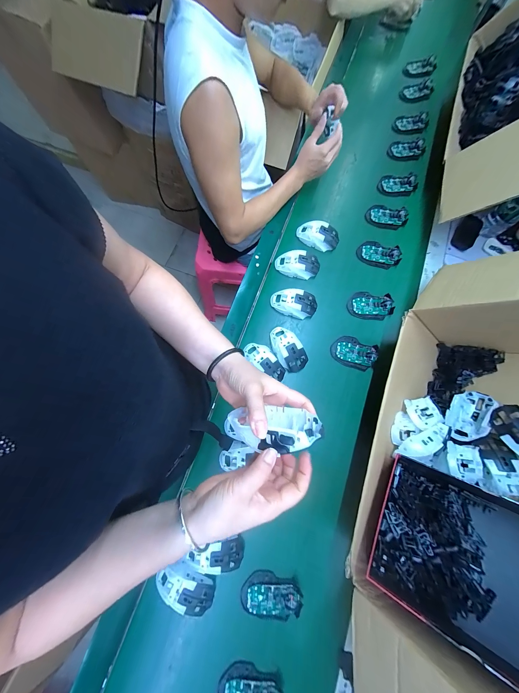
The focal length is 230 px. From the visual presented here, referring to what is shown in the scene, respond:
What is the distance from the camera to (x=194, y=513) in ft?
0.761

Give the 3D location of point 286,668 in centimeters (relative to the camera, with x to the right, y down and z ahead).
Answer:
(5.1, 60.5, 43.5)

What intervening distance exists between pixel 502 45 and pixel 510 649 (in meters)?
1.288

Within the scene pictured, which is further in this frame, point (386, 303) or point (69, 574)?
point (386, 303)

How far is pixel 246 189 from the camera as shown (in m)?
0.655

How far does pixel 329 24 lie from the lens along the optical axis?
2.721ft

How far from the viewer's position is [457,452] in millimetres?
397

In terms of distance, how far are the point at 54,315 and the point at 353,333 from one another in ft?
1.875

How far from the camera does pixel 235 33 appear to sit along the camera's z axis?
427mm

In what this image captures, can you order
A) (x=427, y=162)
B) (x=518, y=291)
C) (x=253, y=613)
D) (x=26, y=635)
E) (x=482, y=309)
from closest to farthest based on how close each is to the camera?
(x=26, y=635), (x=518, y=291), (x=482, y=309), (x=253, y=613), (x=427, y=162)

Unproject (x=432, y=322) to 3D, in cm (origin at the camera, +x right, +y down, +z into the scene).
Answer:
(36.5, -5.1, 48.8)

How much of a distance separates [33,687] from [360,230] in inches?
57.73

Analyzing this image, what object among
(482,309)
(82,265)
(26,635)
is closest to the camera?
(82,265)

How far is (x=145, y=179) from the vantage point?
1.289m

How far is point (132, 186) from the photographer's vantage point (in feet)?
4.486

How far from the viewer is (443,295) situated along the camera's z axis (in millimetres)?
458

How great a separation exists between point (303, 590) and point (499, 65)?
1368 mm

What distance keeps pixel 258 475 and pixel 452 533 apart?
0.378 meters

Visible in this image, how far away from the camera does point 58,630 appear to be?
221 millimetres

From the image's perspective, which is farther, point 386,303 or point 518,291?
point 386,303

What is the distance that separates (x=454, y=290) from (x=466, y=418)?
270 mm

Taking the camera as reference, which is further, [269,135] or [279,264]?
[269,135]

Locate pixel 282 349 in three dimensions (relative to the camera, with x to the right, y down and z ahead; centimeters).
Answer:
(5.5, 0.7, 54.7)
